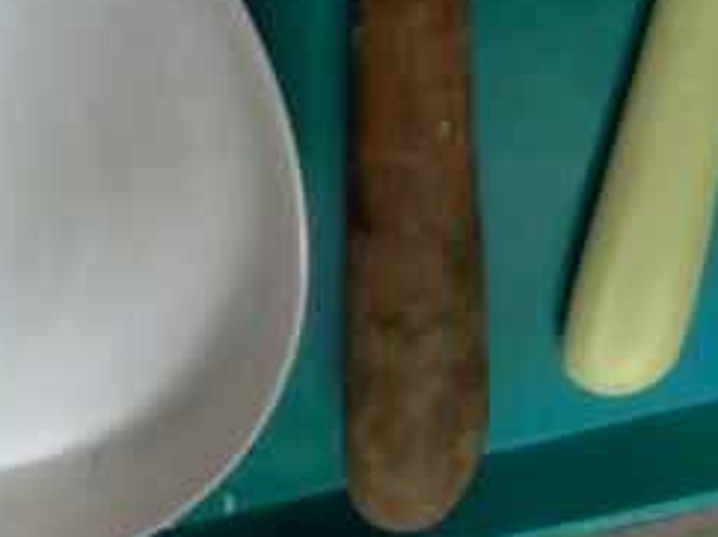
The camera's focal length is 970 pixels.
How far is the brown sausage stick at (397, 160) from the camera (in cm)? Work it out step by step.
True span ≈ 1.8 cm
Edge pixels: (351, 160), (473, 160)
Apparent span = 473 - 351 = 122 px
Depth = focal length × true span / apparent span = 970 × 1.8 / 122 = 14.3 cm
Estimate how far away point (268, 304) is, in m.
0.161
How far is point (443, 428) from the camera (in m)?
0.164
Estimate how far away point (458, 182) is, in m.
0.143
